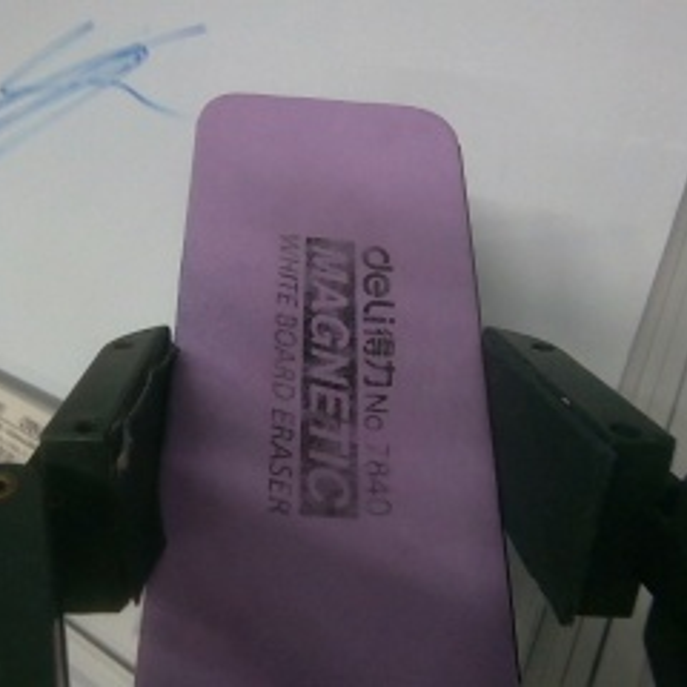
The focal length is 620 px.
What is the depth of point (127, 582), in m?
0.075
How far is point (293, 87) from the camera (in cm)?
21.4
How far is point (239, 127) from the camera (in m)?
0.117
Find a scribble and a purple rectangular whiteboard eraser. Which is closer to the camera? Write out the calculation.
Scribble: pixel (47, 90), depth ~ 26.6 cm
Purple rectangular whiteboard eraser: pixel (327, 582), depth ~ 8.1 cm
Depths: 8.1 < 26.6
Closer to the camera: purple rectangular whiteboard eraser
